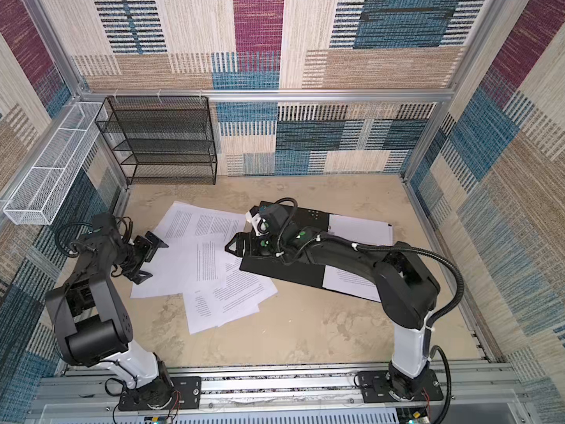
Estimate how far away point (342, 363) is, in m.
0.82
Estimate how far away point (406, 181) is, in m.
1.26
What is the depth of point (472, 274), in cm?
91.4
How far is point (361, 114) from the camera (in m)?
1.06
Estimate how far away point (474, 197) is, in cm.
90.0
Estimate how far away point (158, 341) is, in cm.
83.3
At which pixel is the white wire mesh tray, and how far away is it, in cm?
(83, 124), 91.5 cm
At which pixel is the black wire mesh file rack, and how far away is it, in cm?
(155, 139), 112.3 cm
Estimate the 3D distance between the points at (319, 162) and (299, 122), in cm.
22.1
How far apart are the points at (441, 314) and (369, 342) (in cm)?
36.6
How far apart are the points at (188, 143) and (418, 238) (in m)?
0.92
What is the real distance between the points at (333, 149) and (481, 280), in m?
0.65
